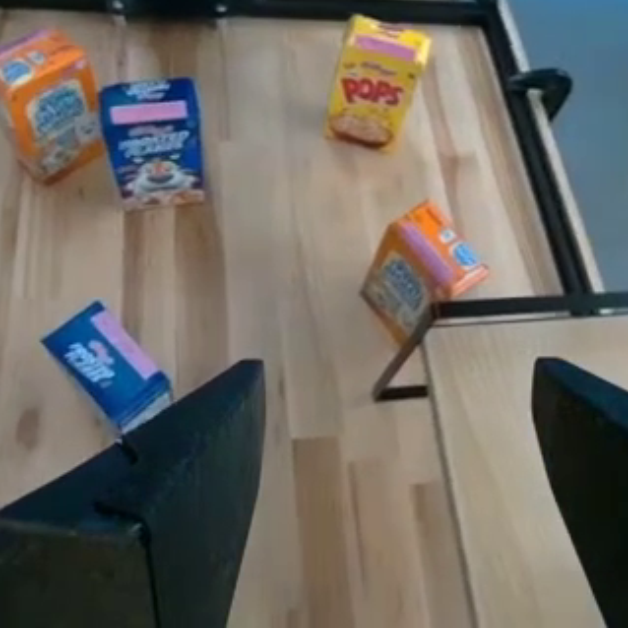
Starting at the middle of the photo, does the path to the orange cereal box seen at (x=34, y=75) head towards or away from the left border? Towards
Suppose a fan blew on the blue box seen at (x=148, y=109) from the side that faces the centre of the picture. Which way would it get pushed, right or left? Left
